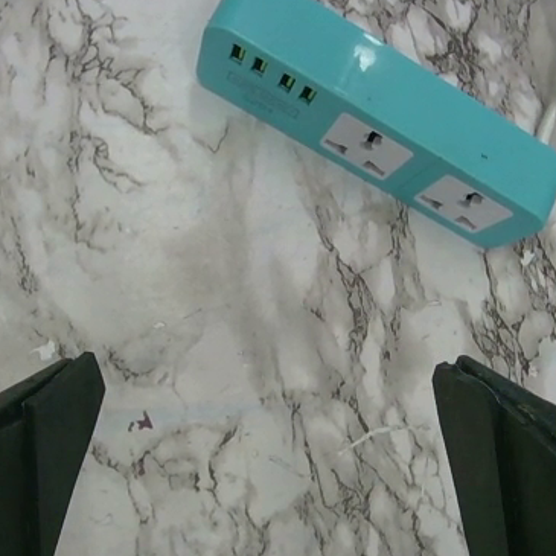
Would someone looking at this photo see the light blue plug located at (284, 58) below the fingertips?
No.
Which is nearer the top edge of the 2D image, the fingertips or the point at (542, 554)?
The fingertips.
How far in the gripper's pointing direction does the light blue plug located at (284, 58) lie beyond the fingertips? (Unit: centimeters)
Approx. 12.9 cm.
